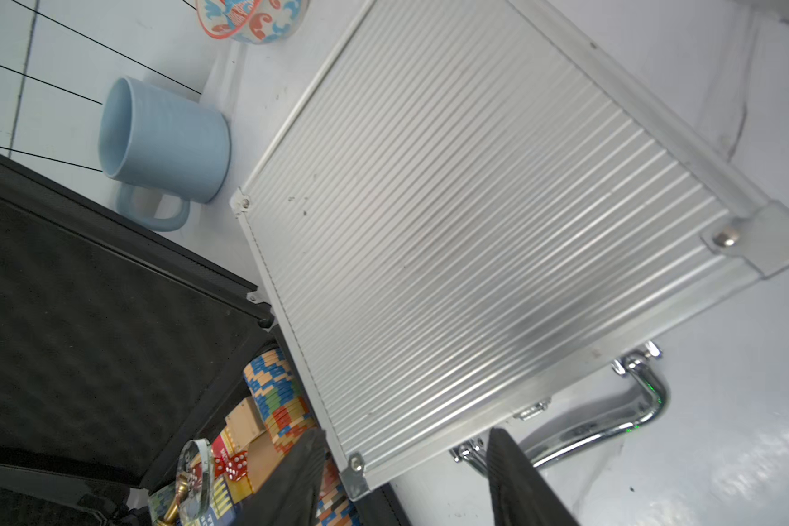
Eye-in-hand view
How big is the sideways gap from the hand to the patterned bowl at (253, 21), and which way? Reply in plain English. 130 mm left, approximately.
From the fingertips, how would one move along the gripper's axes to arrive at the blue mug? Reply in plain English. You'd move 234 mm left, 65 mm up and 244 mm forward.
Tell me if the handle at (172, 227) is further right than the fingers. no
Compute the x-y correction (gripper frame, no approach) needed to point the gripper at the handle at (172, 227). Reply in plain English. Aligning the claw with the handle at (172, 227) in the tool frame takes 271 mm left and 26 mm down.
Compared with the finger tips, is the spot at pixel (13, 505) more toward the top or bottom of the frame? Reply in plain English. The spot at pixel (13, 505) is closer to the bottom edge than the finger tips.
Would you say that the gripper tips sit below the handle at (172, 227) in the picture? Yes.
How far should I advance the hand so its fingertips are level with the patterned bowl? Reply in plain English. 246 mm from the fingertips.
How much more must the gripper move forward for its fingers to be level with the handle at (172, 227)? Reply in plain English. Close to 266 mm.
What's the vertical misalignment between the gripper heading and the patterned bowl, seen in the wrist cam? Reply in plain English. Move 148 mm up.
